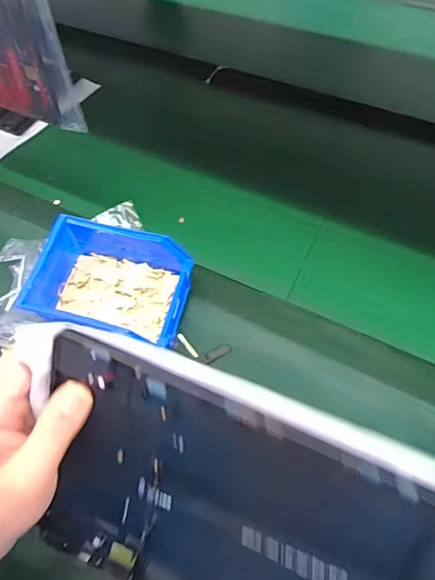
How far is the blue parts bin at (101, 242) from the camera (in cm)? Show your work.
Opposite edges: (35, 263), (188, 296)
True size ≈ 15.6 cm
Size in pixels = √((188 − 35)² + (296 − 263)²) = 157 px
Focal length ≈ 470 px
Depth = focal length × true size ÷ size in pixels = 470 × 15.6 ÷ 157 = 46.7 cm
